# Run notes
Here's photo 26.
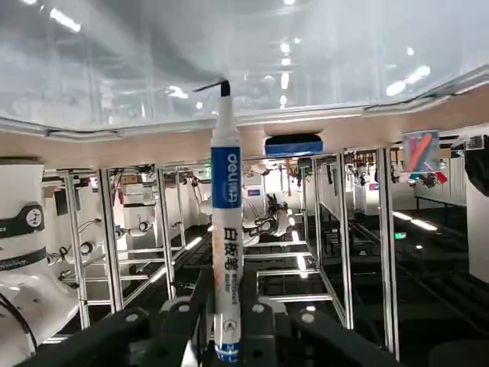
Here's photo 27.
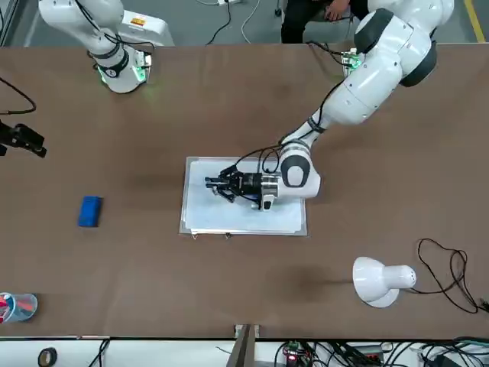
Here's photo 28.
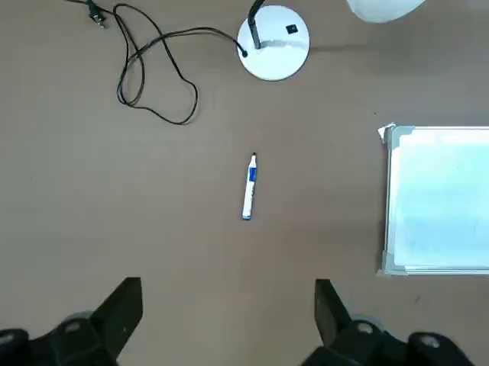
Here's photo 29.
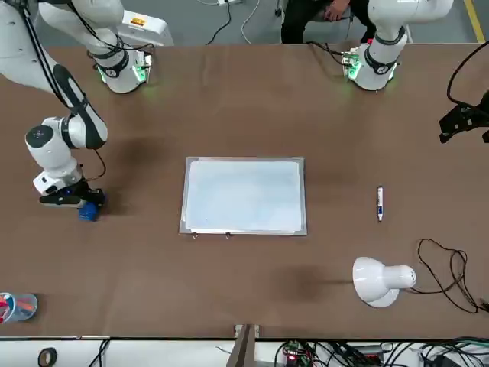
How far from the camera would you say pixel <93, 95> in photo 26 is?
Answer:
Pixel <93, 95> in photo 26 appears at a camera distance of 161mm.
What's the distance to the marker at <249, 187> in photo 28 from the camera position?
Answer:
The estimated depth of the marker at <249, 187> in photo 28 from the camera is 594mm.
